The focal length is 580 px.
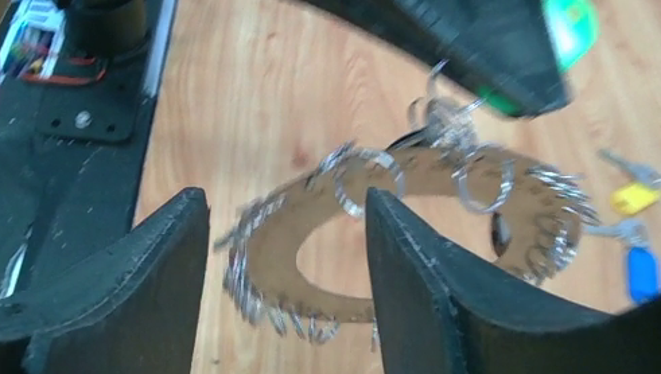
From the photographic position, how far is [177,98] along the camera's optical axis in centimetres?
45.3

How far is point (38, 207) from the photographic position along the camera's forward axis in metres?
0.382

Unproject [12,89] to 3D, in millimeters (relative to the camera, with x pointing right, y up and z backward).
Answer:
(-244, 75, -423)

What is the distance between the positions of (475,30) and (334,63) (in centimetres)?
35.6

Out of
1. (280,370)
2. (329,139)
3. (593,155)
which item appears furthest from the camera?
(593,155)

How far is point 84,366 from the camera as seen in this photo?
63 millimetres

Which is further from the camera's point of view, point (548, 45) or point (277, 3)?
point (277, 3)

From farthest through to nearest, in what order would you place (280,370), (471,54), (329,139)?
(329,139)
(280,370)
(471,54)

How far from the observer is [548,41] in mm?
161

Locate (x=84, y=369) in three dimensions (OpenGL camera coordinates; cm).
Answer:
(-2.7, -2.0, -6.3)

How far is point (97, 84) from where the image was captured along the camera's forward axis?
1.428 feet

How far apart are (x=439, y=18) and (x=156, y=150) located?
0.320 metres

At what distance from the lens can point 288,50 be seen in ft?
1.639

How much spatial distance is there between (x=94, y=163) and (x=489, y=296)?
0.381 m

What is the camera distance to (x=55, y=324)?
6.5 cm

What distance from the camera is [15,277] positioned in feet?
1.173

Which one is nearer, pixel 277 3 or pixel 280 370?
pixel 280 370

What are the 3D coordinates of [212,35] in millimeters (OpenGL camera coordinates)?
(-104, 133, -492)

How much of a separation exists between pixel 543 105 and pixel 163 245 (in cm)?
11.0

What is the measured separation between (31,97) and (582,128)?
460 mm

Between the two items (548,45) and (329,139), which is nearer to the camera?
(548,45)

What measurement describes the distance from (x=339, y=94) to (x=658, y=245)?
0.277m

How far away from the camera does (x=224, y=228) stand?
0.408 meters
